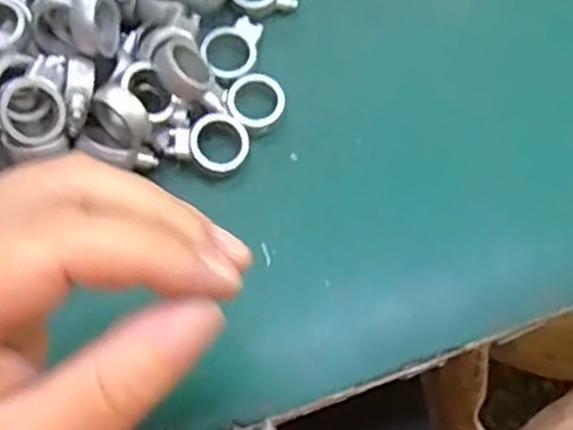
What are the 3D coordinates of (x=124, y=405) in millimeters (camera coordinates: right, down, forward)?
(-38, 45, 163)

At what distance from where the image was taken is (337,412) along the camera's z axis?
1.226ft

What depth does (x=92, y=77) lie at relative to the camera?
0.30 metres

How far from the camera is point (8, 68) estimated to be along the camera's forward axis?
0.29 meters

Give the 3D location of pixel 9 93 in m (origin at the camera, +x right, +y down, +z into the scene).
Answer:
(-0.106, -0.046, 0.279)

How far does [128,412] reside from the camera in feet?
0.54

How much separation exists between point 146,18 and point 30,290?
20.5 cm

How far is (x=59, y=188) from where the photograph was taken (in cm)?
16.8

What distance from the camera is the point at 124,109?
0.964ft

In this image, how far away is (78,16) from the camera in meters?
0.30

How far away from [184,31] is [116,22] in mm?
30

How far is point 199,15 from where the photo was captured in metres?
0.33

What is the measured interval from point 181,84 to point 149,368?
17.0 cm

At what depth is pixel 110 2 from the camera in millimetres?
318

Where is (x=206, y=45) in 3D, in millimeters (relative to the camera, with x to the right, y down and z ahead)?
(-37, -76, 333)

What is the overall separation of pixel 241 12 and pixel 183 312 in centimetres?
21.0
